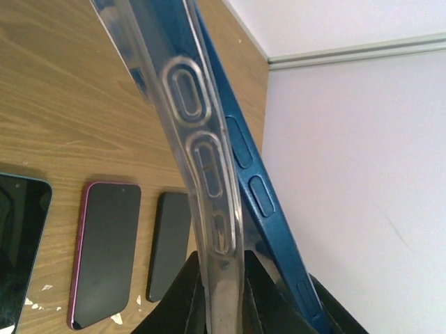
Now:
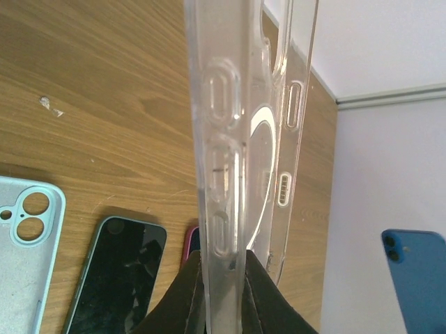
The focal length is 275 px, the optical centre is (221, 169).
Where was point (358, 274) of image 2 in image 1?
hidden
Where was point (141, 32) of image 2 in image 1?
out of view
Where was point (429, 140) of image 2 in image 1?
[350, 101]
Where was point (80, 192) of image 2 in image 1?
out of view
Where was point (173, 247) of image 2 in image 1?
[66, 205]
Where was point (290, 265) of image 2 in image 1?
hidden
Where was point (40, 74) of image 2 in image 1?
out of view
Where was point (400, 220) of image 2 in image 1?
[323, 178]
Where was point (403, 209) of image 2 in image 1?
[326, 167]
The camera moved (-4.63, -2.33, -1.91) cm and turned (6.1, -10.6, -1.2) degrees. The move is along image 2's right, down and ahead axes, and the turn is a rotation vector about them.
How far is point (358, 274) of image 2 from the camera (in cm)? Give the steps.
Match in image 1: hidden, so can't triangulate
Estimated depth ≈ 66.0 cm
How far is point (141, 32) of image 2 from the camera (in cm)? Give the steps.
Match in image 1: out of view, so can't triangulate
Estimated depth ≈ 25.6 cm
